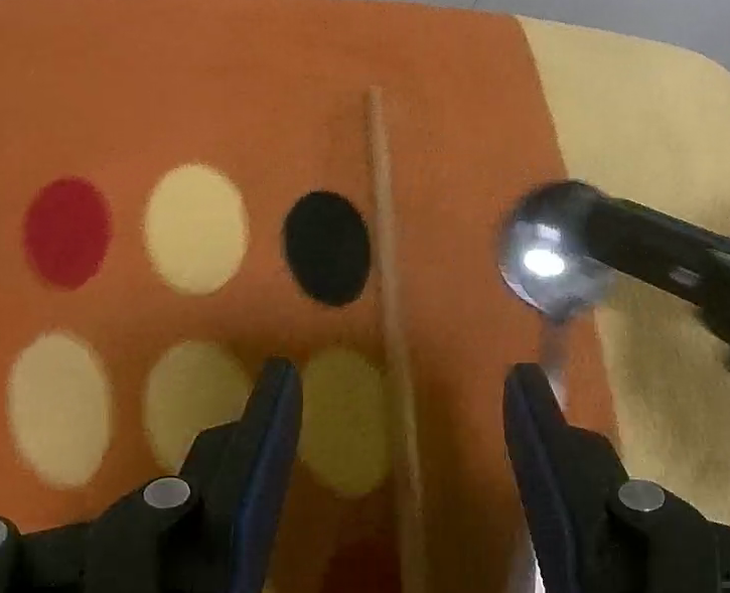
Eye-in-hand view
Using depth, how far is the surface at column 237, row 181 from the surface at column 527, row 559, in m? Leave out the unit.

0.143

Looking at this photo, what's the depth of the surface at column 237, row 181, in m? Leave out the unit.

0.187

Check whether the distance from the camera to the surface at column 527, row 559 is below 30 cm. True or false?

True.

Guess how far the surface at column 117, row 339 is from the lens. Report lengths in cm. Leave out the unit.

16.4

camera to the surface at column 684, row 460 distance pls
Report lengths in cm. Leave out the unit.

18.8

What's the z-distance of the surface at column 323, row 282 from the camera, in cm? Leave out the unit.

18.3

